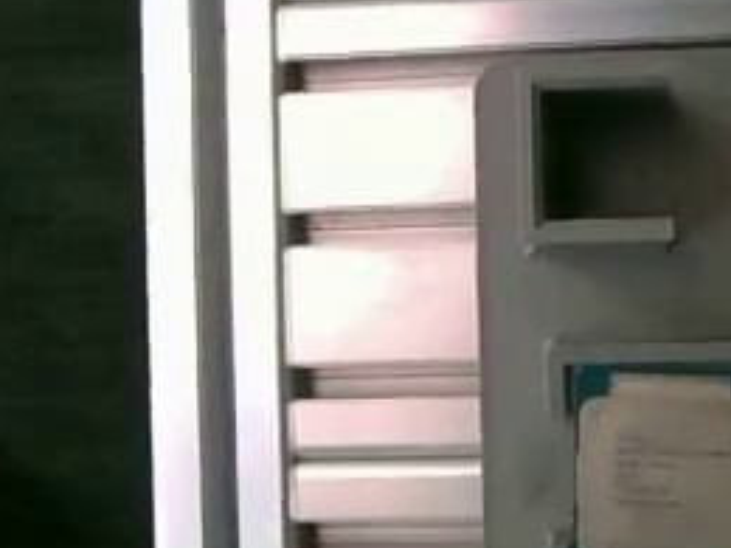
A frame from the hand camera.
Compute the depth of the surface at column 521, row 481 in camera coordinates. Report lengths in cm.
27.6 cm.
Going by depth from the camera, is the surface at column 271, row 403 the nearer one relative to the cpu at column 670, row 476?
No.
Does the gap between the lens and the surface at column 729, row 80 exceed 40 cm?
No.
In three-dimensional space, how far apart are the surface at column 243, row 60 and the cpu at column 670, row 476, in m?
0.151 m.
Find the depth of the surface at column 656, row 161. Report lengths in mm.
268 mm.
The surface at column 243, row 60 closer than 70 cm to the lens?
Yes.
